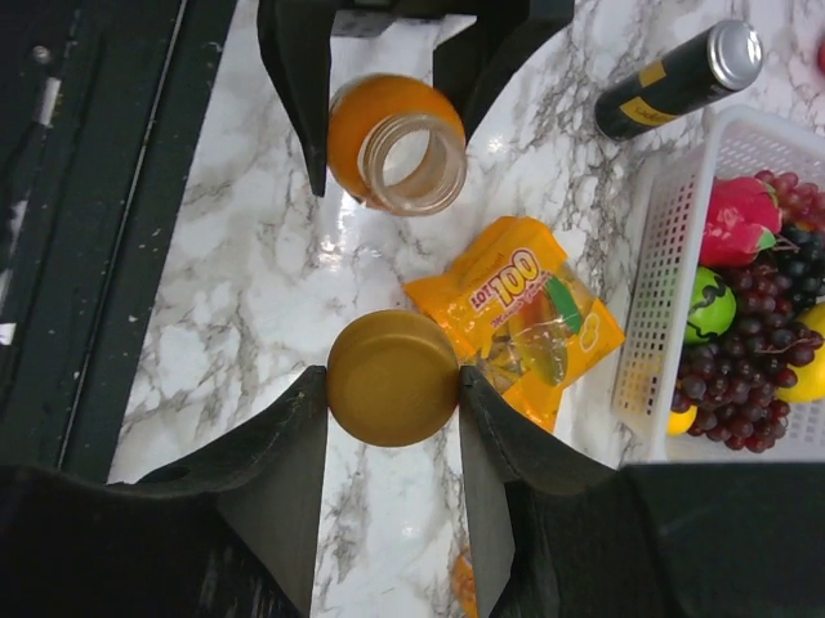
from the fingertips to the yellow snack packet, what's the x, y, z offset in inches? axes are x right, y down, z forward.
[3.6, -0.7, 11.0]
Assuming camera axes x right, y down, z forward, what's the position vector of the bottle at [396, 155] with respect to the gripper fingertips, in inches?
[-0.1, -3.2, 1.9]
